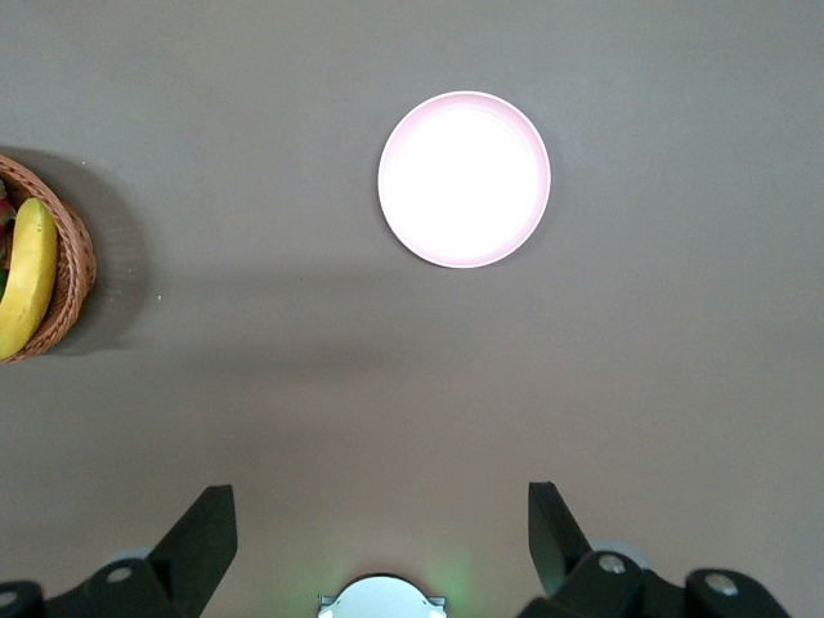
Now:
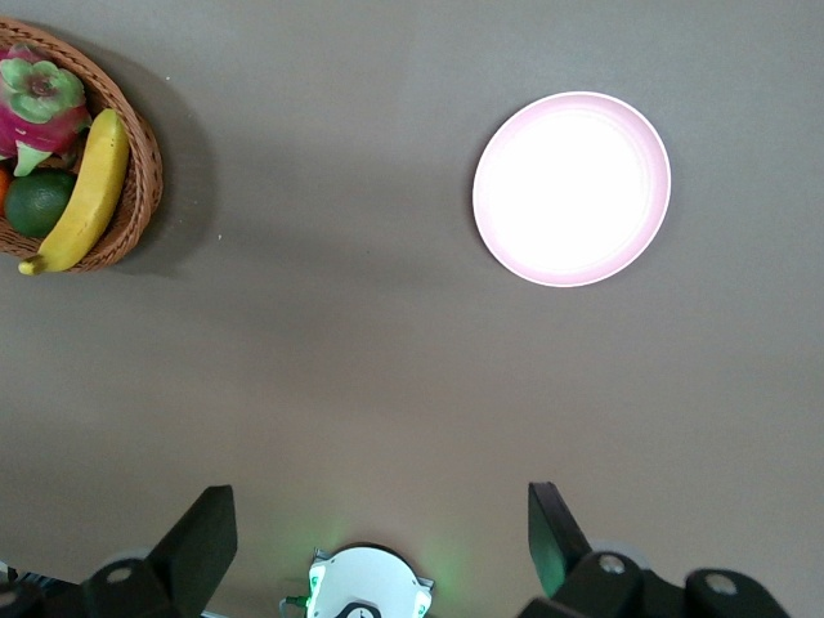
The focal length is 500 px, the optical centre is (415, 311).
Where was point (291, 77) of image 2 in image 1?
[197, 138]
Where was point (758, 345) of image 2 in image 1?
[670, 279]
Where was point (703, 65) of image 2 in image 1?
[544, 51]
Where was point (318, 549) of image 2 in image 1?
[322, 595]
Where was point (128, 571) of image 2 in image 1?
on the gripper
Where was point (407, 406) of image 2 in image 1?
[372, 419]
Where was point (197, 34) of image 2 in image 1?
[104, 118]
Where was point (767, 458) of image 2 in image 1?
[713, 383]
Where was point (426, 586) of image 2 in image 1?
[439, 605]
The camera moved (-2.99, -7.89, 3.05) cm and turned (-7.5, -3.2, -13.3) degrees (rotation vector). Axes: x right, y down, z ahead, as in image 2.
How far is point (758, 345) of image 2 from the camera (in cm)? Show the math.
In image 1: (670, 279)
Lens distortion: small
Without the rotation = (670, 279) rotated by (7.5, 3.2, 13.3) degrees = (717, 277)
Disparity in y = 277 - 345 = -68 px
Pixels from centre = 277 - 311 = -34 px
Depth = (focal length · move down - pixels from centre · move ahead) / disparity = (500 · (-7.89) - (-34) · 3.05) / (-68) = (-3945 - (-103.7)) / (-68) = -3841.3 / (-68) = 56.5 cm
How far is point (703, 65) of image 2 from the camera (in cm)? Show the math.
In image 1: (544, 51)
Lens distortion: small
Without the rotation = (544, 51) rotated by (7.5, 3.2, 13.3) degrees = (656, 1)
Disparity in y = 1 - 65 = -64 px
Pixels from centre = 1 - 311 = -310 px
Depth = (focal length · move down - pixels from centre · move ahead) / disparity = (500 · (-7.89) - (-310) · 3.05) / (-64) = (-3945 - (-945.5)) / (-64) = -2999.5 / (-64) = 46.9 cm
